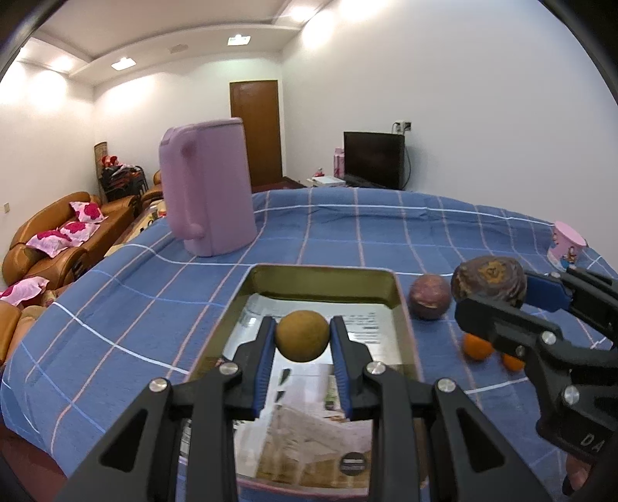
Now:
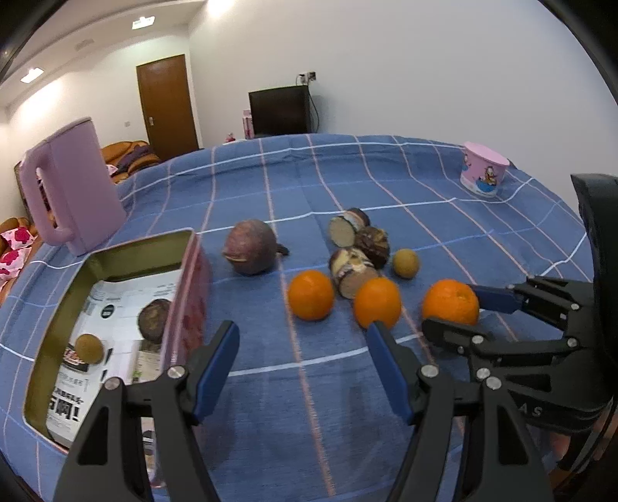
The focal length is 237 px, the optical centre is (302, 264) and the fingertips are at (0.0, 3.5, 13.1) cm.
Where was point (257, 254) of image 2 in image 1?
[443, 304]
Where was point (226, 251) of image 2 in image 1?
[420, 297]
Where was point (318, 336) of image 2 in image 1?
[482, 372]
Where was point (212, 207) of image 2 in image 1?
[362, 247]
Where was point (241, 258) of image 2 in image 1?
[432, 305]
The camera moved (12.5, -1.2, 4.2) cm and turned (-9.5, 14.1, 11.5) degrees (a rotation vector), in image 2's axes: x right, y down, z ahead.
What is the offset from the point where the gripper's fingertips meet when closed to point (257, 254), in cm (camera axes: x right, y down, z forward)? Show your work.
Same point in image 1: (443, 304)
Lens distortion: too large to triangulate
Estimated depth: about 19.1 cm
Right of the camera = (x - centre x) * depth / focal length = (257 - 302) * 19.1 / 237 = -3.6 cm
Down from the camera = (y - centre y) * depth / focal length = (254 - 264) * 19.1 / 237 = -0.8 cm
Offset = (right, down, depth) - fingertips = (-3.6, -0.8, 19.1) - (0.0, 3.5, 13.1) = (-3.6, -4.3, 6.0) cm
If I closed now, would that point be between the fingertips? no
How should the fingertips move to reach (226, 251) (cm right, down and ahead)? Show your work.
Same point in image 1: (420, 297)
Lens distortion: too large to triangulate
Estimated depth: about 19.3 cm
Right of the camera: about -6.4 cm
Down from the camera: about -1.1 cm
Offset = (right, down, depth) - fingertips = (-6.4, -1.1, 19.3) - (0.0, 3.5, 13.1) = (-6.4, -4.6, 6.2) cm
If I closed now, would that point be between the fingertips? no
